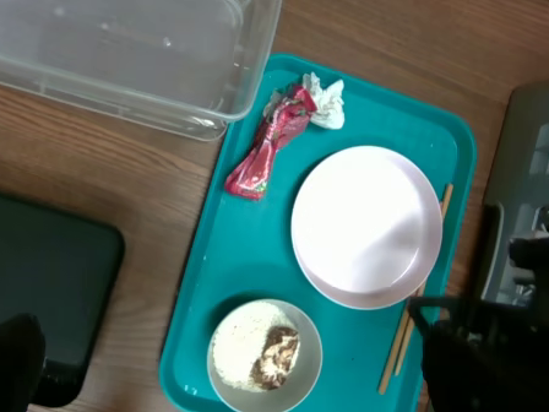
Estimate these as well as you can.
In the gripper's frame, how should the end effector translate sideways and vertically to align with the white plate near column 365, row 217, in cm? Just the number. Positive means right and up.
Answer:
[15.6, -16.1]
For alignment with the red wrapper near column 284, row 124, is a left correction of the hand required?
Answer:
no
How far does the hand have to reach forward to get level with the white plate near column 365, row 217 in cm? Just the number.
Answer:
34.4
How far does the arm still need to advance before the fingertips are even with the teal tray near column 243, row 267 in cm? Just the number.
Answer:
29.9
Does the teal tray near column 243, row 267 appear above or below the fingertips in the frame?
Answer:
above
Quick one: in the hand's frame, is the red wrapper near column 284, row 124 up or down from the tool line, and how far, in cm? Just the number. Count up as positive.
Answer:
-4.7
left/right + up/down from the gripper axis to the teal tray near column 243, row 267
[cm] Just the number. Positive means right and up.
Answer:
[1.0, -20.1]
